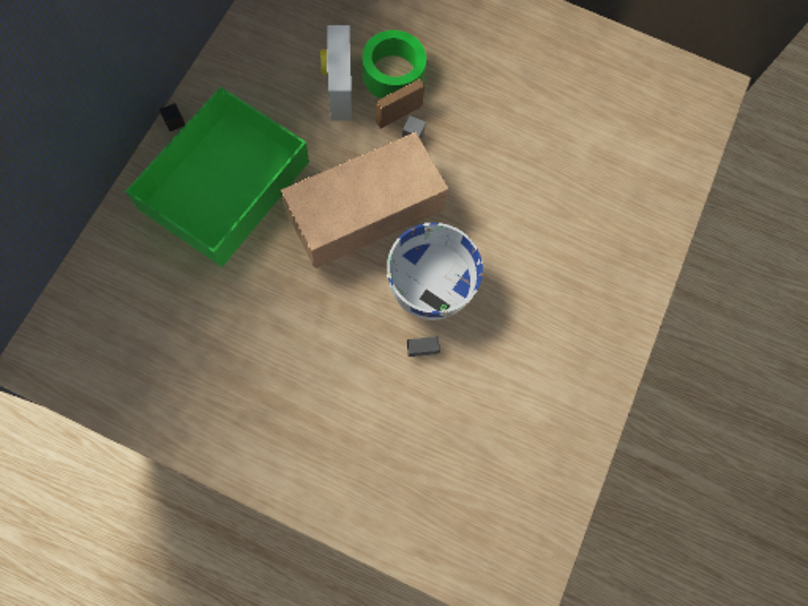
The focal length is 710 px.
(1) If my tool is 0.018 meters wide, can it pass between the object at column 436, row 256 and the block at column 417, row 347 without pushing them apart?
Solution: yes
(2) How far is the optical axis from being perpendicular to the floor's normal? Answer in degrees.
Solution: 73
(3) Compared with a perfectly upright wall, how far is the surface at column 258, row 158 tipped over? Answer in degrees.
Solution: 90
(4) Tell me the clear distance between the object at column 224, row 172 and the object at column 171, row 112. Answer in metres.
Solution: 0.036
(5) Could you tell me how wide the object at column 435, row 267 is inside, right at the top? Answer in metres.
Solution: 0.137
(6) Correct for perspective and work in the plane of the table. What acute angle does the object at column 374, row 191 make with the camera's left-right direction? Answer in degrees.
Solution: 27
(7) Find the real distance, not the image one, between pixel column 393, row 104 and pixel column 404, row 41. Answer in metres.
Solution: 0.131
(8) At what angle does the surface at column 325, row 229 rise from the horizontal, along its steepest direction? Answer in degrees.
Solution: 0
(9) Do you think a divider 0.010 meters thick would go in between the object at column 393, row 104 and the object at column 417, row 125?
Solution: yes
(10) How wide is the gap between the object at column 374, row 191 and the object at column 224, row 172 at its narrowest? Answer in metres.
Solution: 0.022
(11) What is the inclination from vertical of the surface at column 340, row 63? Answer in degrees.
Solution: 90
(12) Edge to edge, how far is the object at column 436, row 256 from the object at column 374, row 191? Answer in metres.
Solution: 0.028
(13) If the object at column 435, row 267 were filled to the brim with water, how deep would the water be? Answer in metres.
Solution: 0.061
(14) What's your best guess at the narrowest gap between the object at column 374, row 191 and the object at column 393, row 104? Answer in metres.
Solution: 0.068
